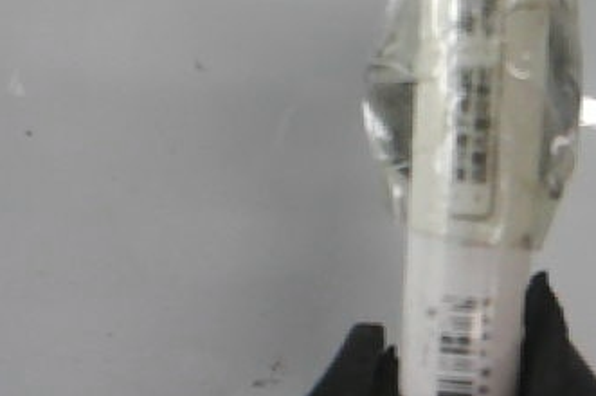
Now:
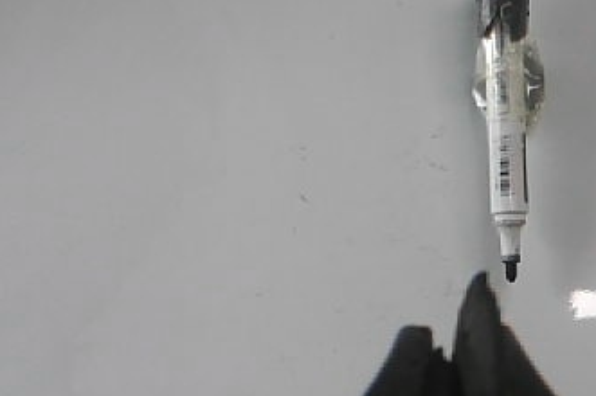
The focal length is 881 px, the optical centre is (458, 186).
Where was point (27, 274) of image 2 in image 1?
out of view
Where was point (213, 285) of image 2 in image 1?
out of view
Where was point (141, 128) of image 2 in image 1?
out of view
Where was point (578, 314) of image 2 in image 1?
out of view
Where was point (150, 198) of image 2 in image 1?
out of view
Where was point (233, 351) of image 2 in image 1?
out of view
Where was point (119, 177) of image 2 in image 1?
out of view
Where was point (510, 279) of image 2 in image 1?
out of view
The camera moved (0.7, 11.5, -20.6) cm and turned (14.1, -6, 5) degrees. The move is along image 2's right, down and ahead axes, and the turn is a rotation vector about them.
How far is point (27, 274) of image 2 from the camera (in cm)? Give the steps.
Same point in image 1: out of view, so can't triangulate
Depth ≈ 35.9 cm
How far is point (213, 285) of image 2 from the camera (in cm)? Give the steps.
Same point in image 1: out of view, so can't triangulate
Depth ≈ 35.4 cm
